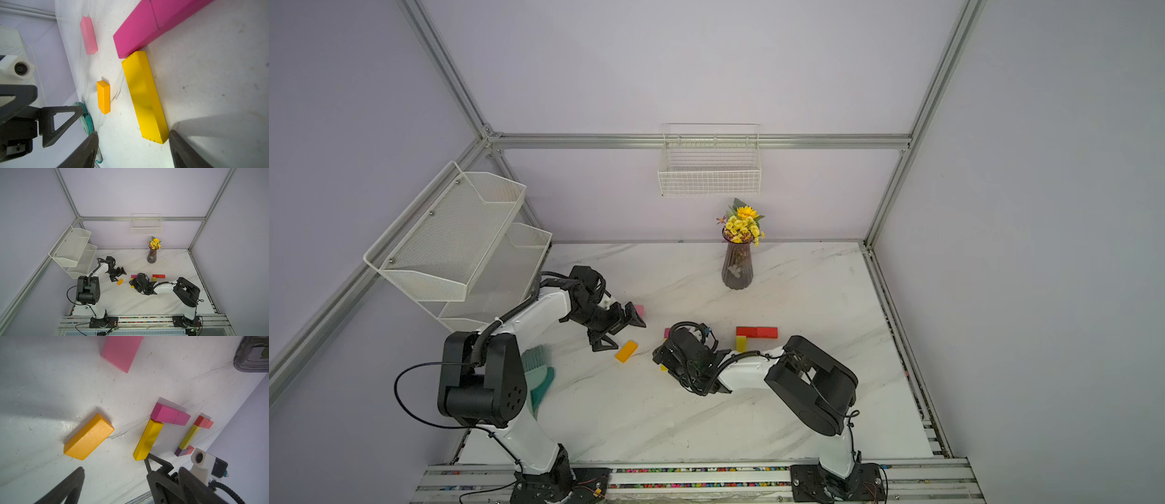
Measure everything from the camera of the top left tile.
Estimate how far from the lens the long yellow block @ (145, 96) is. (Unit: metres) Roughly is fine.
approx. 0.10m
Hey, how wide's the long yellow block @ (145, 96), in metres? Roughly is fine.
approx. 0.03m
